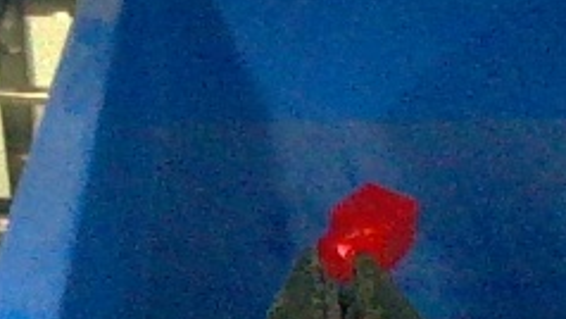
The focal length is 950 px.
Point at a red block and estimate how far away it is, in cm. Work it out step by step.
Location: (369, 224)
Endpoints: (329, 220), (409, 252)
Size in the image = √((409 − 329)² + (252 − 220)²) = 86 px
Actual size ≈ 4.9 cm
Distance from the camera = focal length × actual size ÷ size in the image = 950 × 4.9 ÷ 86 = 54.1 cm
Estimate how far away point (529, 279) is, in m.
0.504
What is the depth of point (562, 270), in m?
0.514
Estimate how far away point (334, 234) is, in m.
0.502
